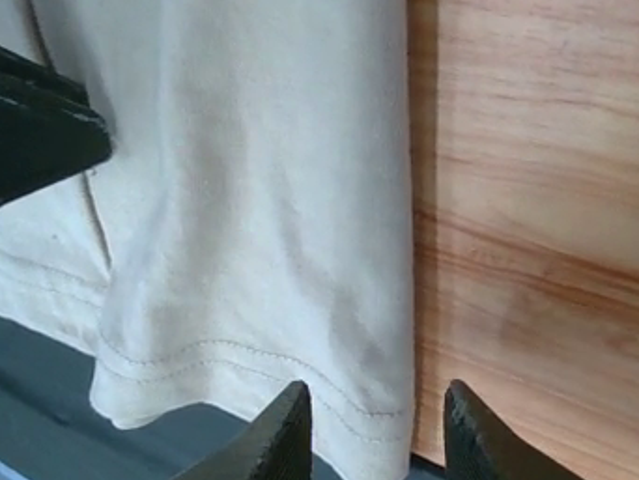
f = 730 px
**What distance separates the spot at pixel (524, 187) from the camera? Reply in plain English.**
The spot at pixel (524, 187) appears at a camera distance of 12.9 cm.

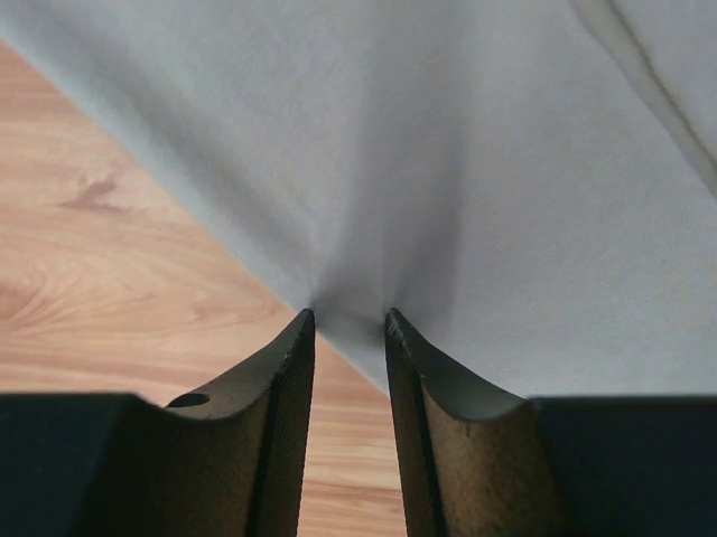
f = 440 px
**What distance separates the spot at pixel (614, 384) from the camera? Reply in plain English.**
The spot at pixel (614, 384) appears at a camera distance of 15.5 cm.

